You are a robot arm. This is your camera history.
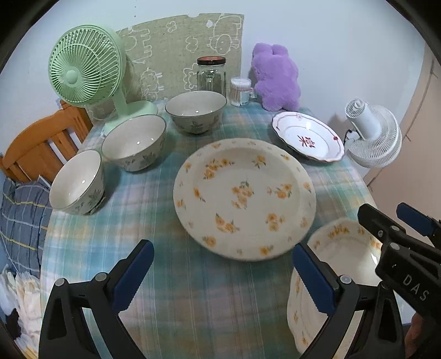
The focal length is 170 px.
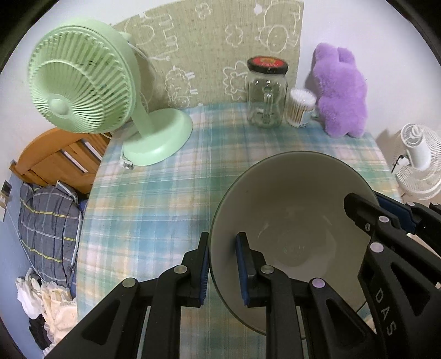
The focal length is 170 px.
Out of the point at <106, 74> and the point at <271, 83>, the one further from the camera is the point at <271, 83>.
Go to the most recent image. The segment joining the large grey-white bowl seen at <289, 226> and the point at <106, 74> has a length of 9.7 in.
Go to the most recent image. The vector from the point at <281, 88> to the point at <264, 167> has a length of 8.3 in.
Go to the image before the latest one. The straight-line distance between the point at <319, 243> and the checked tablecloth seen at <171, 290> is 7.8 in.
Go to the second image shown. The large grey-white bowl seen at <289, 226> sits 5.7 in from the camera.
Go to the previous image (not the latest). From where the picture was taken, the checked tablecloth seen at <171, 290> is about 7.1 in away.
